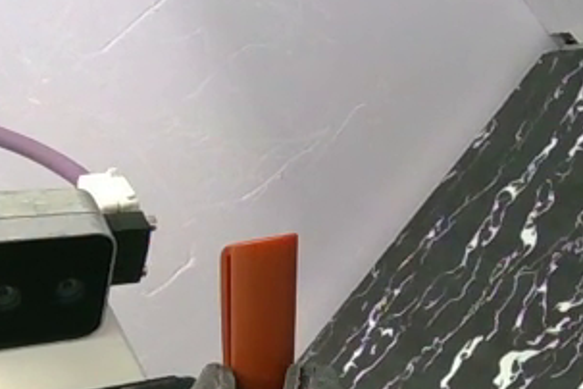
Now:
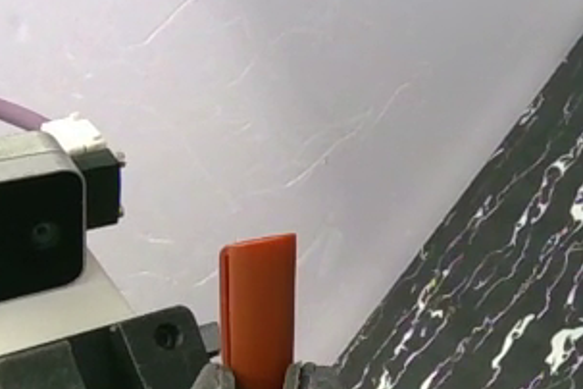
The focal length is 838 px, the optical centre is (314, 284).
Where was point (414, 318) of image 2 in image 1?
[364, 336]
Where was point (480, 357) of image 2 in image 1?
[429, 376]
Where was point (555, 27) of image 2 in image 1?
[509, 55]
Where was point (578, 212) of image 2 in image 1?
[528, 237]
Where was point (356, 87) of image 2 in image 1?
[314, 105]
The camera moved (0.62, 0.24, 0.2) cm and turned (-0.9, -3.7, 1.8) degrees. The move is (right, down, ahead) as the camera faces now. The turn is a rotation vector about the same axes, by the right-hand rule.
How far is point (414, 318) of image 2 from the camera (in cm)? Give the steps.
Same point in image 1: (364, 336)
Lens distortion: small
Without the rotation = (364, 336) rotated by (0.9, 3.7, -1.8) degrees = (420, 321)
Disparity in x = 420 - 414 = 6 px, too small to triangulate
Estimated depth ~ 77.6 cm
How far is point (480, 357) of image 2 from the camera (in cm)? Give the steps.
Same point in image 1: (429, 376)
Lens distortion: small
Without the rotation = (429, 376) rotated by (0.9, 3.7, -1.8) degrees = (487, 359)
Disparity in x = 487 - 480 = 7 px, too small to triangulate
Estimated depth ~ 66.8 cm
